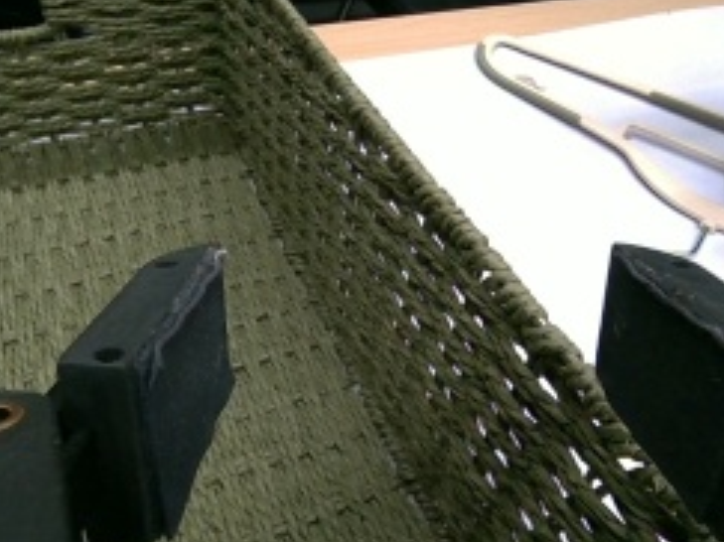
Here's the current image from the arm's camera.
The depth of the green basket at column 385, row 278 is 22.4 cm.
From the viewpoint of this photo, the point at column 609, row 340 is 10.7 cm away.
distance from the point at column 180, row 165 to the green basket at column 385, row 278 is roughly 19.4 cm
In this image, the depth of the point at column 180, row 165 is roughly 37.1 cm.
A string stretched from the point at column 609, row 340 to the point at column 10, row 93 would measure 34.2 cm.
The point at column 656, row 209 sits 38.5 cm from the camera.
